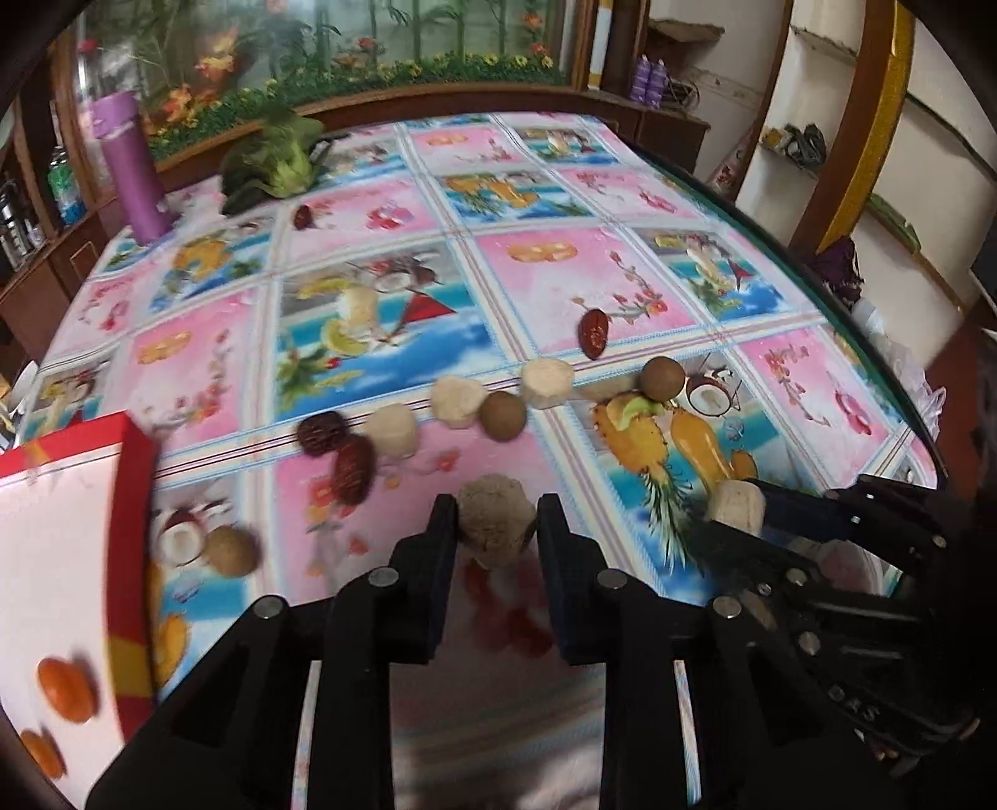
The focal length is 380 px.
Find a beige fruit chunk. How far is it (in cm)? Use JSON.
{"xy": [496, 529], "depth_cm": 10.9}
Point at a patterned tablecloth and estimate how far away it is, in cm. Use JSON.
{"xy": [548, 280], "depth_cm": 24.6}
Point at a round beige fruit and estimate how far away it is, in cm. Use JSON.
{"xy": [231, 551], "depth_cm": 11.7}
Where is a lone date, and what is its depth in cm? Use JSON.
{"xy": [303, 216], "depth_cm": 27.3}
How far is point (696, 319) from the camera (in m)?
0.238
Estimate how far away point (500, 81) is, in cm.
96.3
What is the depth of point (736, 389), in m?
0.203
